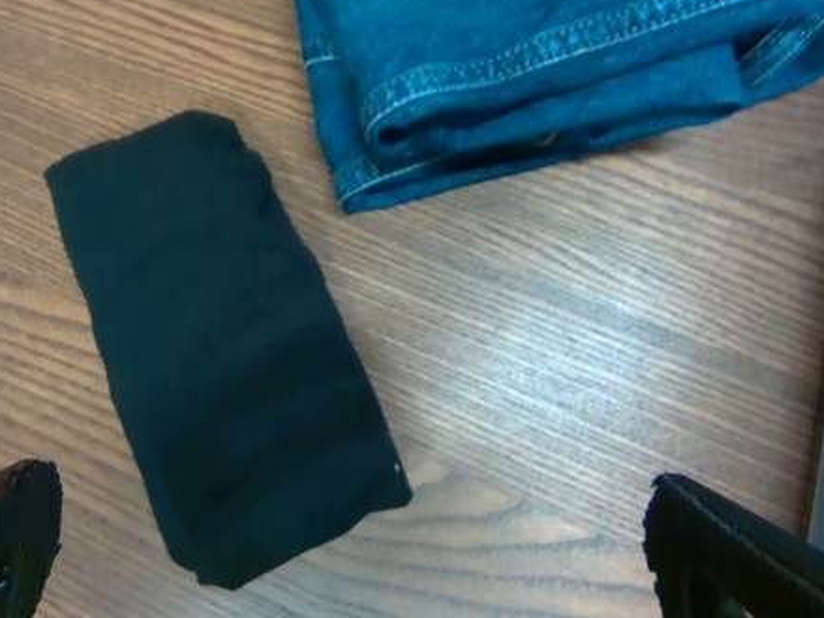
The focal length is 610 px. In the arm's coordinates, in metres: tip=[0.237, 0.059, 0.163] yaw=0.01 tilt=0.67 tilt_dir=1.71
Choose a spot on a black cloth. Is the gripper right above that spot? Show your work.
Black cloth: pixel (243, 393)
Going straight down, the gripper lands at: (382, 444)
Error right in the picture ≈ -0.054 m
Error up in the picture ≈ 0.019 m
Picture right, in the arm's axes = (cos(yaw), sin(yaw)) = (cos(0.01), sin(0.01)) = (1.000, 0.010)
Picture up, in the arm's axes = (-sin(yaw), cos(yaw)) = (-0.010, 1.000)
Move = error right × picture right + error up × picture up = -0.054 × (1.000, 0.010) + 0.019 × (-0.010, 1.000) = (-0.054, 0.018) m
Goal = tip + move = (0.237, 0.059) + (-0.054, 0.018) = (0.183, 0.077) m
Distance to move = √((-0.054)² + 0.018²) = 0.057 m
Lined up (within 0.02 m)? 0.057 ≥ 0.02, so no
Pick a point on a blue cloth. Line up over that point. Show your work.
Blue cloth: pixel (505, 55)
Going straight down, the gripper lands at: (382, 444)
Error right in the picture ≈ 0.045 m
Error up in the picture ≈ 0.136 m
Picture right, in the arm's axes = (cos(yaw), sin(yaw)) = (cos(0.01), sin(0.01)) = (1.000, 0.010)
Picture up, in the arm's axes = (-sin(yaw), cos(yaw)) = (-0.010, 1.000)
Move = error right × picture right + error up × picture up = 0.045 × (1.000, 0.010) + 0.136 × (-0.010, 1.000) = (0.044, 0.136) m
Goal = tip + move = (0.237, 0.059) + (0.044, 0.136) = (0.281, 0.195) m
Distance to move = √(0.044² + 0.136²) = 0.143 m
Lined up before the move (within 0.02 m)? 0.143 ≥ 0.02, so no
